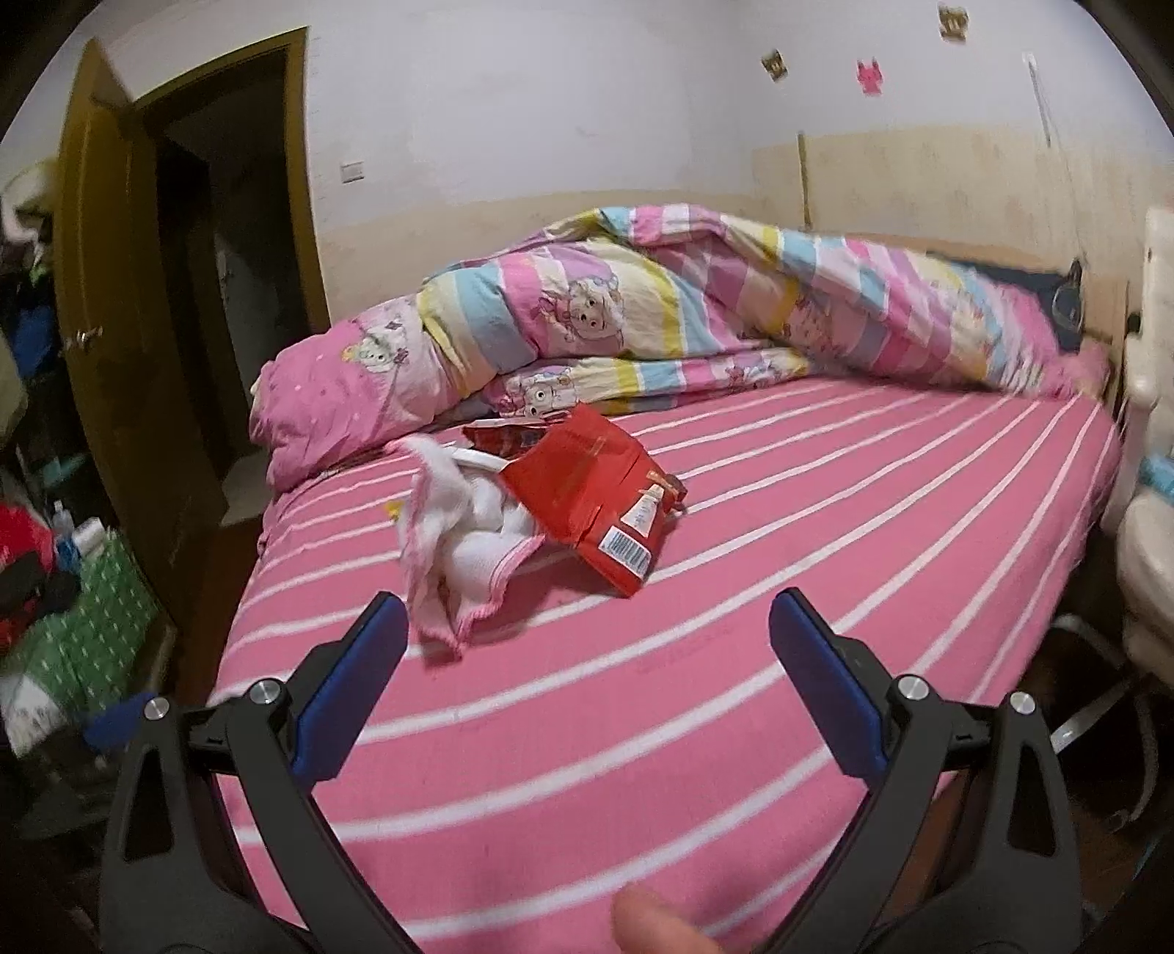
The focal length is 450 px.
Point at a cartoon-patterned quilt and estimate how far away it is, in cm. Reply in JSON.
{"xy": [661, 316], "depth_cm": 67.6}
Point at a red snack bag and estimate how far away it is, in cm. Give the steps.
Position in the image: (595, 507)
Opposite edges: (536, 444), (659, 542)
Apparent span = sqrt((659 - 536)^2 + (542 - 444)^2) = 157 px
Actual span ≈ 12.7 cm
Distance from the camera = focal length * actual span / apparent span = 450 * 12.7 / 157 = 36.4 cm
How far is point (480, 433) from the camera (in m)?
0.389
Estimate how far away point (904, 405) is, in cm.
62.7
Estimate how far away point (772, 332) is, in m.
0.759
